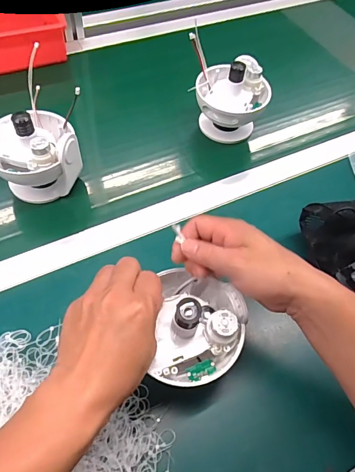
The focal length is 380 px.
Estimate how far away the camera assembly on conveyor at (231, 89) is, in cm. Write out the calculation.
Opposite edges: (196, 21), (243, 140)
Real size ≈ 20.6 cm
Apparent size = √((243 − 196)² + (140 − 21)²) = 128 px
Distance = focal length × real size ÷ apparent size = 380 × 20.6 ÷ 128 = 61.2 cm
